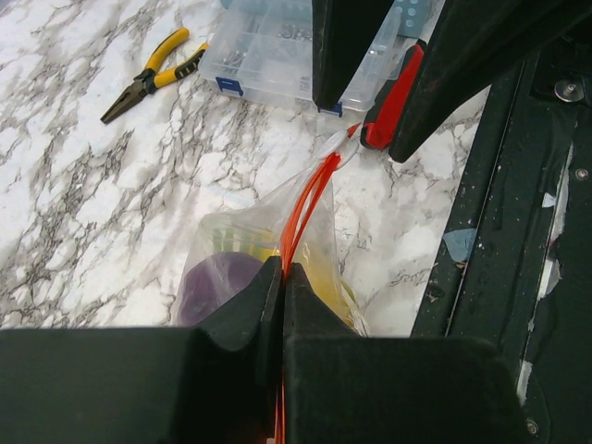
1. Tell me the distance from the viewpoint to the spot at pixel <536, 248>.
Roughly 13.2 in.
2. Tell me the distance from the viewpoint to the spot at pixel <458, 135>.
Roughly 15.2 in.
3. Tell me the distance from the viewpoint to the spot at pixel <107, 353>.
Roughly 1.2 in.
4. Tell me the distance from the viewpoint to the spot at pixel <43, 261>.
Roughly 15.4 in.
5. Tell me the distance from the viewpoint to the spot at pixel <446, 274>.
Roughly 13.4 in.
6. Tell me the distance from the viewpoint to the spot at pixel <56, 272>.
Roughly 15.2 in.
